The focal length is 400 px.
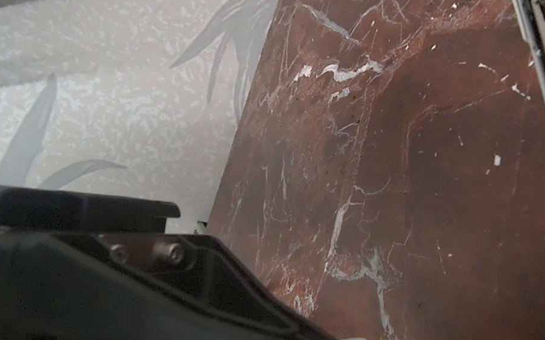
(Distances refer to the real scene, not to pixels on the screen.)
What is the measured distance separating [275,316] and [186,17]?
2.090 ft

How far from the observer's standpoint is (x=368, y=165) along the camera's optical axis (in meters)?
0.276

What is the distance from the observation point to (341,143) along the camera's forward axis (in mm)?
324

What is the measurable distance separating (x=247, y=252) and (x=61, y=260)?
13.97 inches

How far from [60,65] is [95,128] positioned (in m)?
0.090

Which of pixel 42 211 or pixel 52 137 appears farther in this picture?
pixel 52 137

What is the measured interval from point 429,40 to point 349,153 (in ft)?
0.324

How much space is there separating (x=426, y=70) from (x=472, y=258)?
0.394 ft

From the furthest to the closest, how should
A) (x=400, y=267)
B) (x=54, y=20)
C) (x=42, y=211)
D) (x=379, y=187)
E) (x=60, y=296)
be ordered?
1. (x=54, y=20)
2. (x=379, y=187)
3. (x=400, y=267)
4. (x=42, y=211)
5. (x=60, y=296)

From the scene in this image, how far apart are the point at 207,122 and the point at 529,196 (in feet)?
2.001

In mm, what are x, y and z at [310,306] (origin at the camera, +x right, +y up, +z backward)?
(30, -94, -300)

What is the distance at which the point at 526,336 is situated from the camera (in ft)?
0.446

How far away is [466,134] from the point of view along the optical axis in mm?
194

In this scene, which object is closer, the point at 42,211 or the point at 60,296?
the point at 60,296

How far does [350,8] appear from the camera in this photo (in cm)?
37.9

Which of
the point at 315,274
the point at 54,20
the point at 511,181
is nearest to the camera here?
the point at 511,181

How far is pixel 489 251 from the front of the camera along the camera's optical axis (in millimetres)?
162

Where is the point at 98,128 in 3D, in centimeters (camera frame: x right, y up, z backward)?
(-24.4, 5.8, -68.2)

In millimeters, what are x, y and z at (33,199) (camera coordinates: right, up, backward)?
(-66, -8, -137)

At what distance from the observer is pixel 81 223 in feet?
0.483

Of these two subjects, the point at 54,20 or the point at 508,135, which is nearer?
the point at 508,135

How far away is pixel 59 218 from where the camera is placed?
0.468 feet

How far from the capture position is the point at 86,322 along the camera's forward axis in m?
0.110
